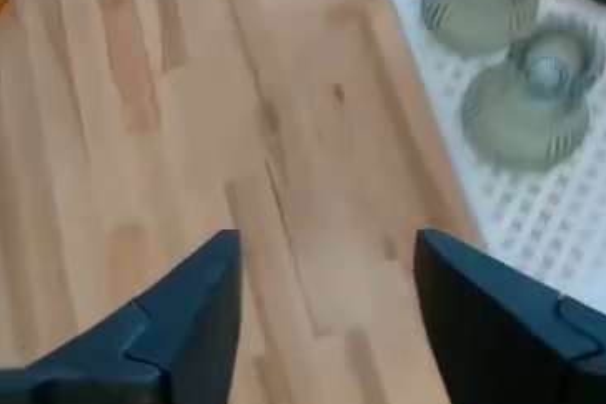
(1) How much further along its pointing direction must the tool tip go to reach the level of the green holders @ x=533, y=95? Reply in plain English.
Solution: The axial distance from the jaws to the green holders @ x=533, y=95 is 19.1 centimeters.
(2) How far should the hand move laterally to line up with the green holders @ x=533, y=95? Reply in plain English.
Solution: In the left-right direction, the green holders @ x=533, y=95 is displaced from the claw by 12.2 centimeters right.
